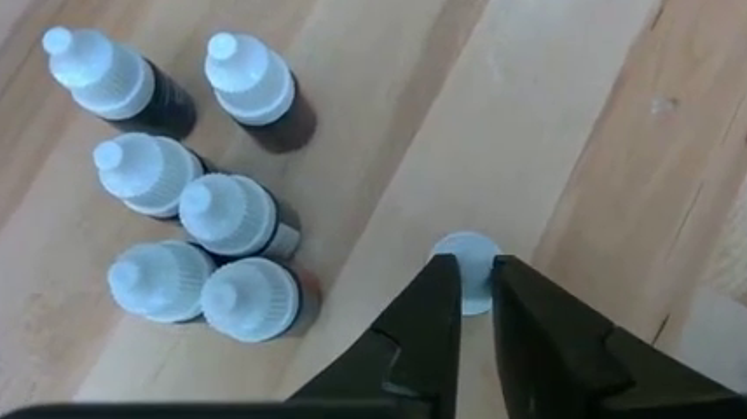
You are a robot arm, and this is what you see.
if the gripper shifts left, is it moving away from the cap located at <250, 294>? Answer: no
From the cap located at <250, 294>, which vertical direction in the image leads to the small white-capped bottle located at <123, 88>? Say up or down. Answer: up
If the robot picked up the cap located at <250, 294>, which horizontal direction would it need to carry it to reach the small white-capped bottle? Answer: left
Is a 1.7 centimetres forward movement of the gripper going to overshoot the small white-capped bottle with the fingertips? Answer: no
